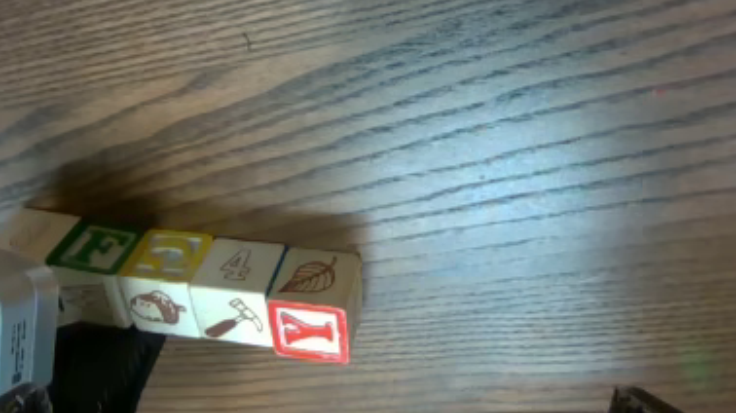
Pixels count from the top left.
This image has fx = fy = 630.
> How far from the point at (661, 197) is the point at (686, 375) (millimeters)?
88 millimeters.
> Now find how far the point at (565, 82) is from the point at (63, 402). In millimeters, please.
197 millimeters.
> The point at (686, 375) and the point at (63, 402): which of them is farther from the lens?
The point at (686, 375).
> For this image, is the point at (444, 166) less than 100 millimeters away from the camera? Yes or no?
No.
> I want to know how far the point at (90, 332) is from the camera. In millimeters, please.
254 millimeters.
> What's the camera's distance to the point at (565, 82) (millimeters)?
192 millimeters.
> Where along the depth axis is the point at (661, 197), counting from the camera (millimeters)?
210 millimeters.
